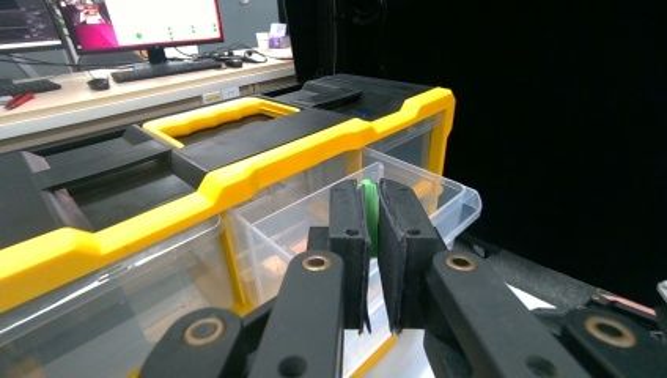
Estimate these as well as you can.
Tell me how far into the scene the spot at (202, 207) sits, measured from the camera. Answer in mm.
around 177 millimeters
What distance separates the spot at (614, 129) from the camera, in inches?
around 36.4 inches
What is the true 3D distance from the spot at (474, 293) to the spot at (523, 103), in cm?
around 116.8 centimeters
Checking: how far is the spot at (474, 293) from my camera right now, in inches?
around 2.4 inches
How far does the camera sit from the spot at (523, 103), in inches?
around 41.2 inches
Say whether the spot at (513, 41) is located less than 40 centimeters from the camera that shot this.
no
